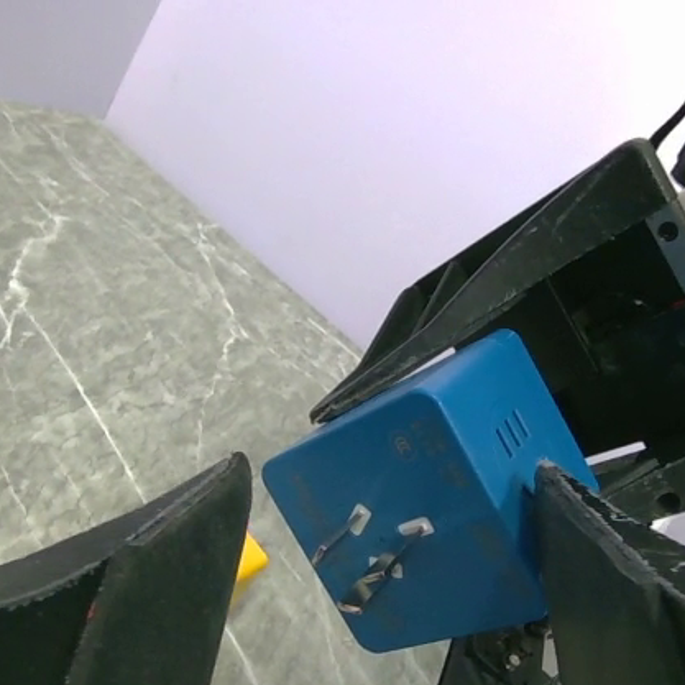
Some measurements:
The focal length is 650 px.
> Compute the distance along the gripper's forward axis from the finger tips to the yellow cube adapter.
74 mm
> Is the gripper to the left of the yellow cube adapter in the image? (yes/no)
no
